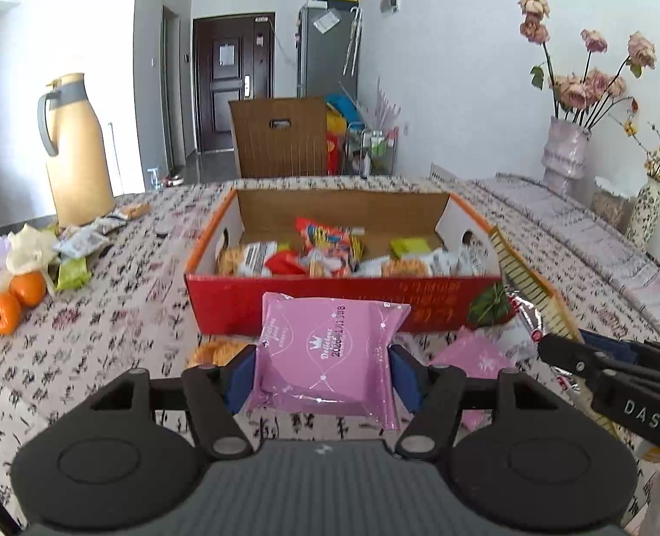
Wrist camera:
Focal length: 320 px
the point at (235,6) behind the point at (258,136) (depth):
82.8 inches
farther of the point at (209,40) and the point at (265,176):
the point at (209,40)
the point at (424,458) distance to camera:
2.1 inches
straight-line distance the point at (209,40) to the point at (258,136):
152.5 inches
